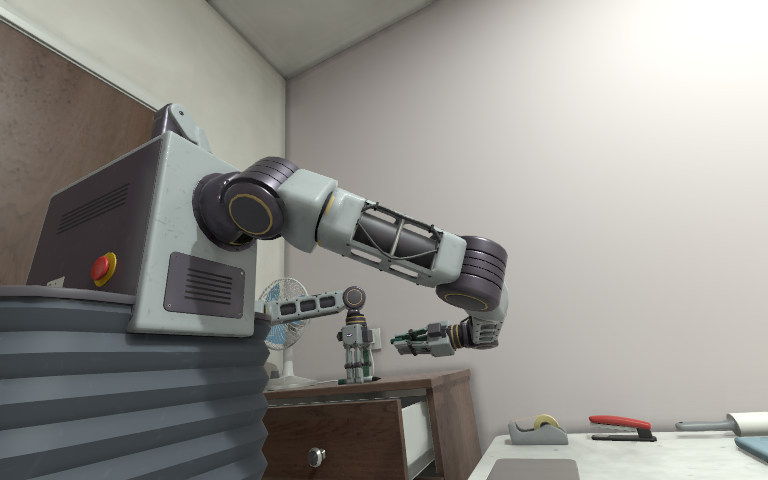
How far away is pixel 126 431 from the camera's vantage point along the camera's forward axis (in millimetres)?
374

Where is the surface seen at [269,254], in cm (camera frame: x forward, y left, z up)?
(167.1, 57.2, -7.2)

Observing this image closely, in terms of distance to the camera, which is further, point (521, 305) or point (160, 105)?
point (160, 105)

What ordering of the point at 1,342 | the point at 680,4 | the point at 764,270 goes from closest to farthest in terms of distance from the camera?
the point at 1,342 → the point at 764,270 → the point at 680,4

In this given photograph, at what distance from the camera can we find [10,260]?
837mm

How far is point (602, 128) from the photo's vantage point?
4.109 ft

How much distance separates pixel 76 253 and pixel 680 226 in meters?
1.522

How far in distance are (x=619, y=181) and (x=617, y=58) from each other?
52.0cm

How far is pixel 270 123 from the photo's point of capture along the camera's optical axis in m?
1.938

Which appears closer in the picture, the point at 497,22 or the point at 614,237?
the point at 614,237

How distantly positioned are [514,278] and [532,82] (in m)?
0.850

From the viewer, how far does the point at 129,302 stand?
0.404 meters

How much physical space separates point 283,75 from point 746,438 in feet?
8.276

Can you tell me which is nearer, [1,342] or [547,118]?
[1,342]

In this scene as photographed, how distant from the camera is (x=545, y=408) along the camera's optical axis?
1087mm

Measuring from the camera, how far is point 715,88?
3.708ft

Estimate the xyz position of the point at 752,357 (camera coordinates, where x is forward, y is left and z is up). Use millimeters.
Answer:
(916, -1009, -322)

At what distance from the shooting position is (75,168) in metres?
1.010

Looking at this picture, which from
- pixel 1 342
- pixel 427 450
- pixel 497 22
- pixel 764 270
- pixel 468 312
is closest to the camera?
pixel 1 342

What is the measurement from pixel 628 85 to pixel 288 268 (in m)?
1.659

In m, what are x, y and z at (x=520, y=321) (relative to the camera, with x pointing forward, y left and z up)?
(1.191, -0.486, -0.290)

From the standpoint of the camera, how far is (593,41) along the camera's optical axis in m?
1.362

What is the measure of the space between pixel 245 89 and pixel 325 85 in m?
0.460
